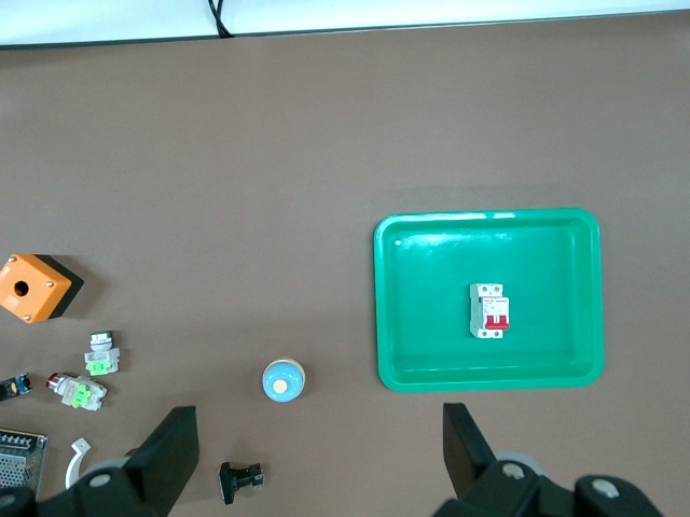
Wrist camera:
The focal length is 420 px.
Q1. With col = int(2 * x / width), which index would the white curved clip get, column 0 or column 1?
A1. Column 0

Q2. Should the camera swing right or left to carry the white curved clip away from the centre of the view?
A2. Right

